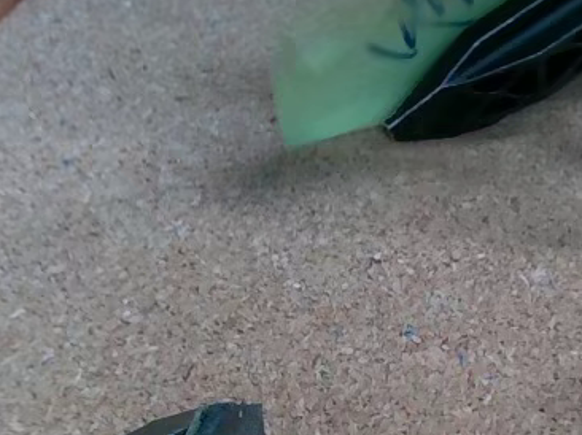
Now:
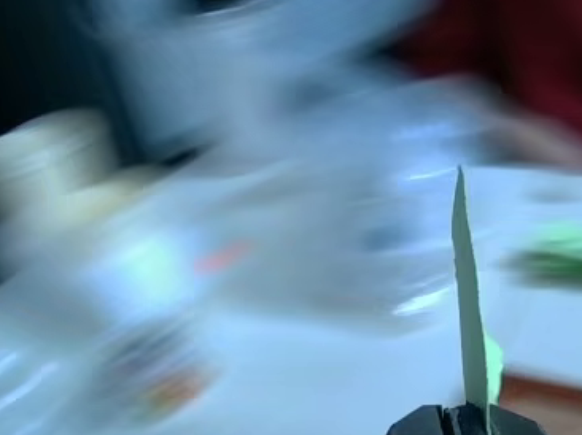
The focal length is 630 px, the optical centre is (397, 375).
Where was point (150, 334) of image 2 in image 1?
out of view
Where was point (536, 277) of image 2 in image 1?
out of view
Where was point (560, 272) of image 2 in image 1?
out of view
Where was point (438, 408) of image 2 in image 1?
on the gripper
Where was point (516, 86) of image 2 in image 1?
out of view
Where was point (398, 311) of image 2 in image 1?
out of view
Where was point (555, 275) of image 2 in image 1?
out of view
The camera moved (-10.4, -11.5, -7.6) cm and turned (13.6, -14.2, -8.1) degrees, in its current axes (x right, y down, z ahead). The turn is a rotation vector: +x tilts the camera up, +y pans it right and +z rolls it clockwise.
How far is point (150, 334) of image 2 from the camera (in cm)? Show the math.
Same point in image 1: out of view, so can't triangulate
Estimated depth ≈ 36.8 cm
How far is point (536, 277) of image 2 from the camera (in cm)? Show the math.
Same point in image 1: out of view, so can't triangulate
Estimated depth ≈ 44.2 cm
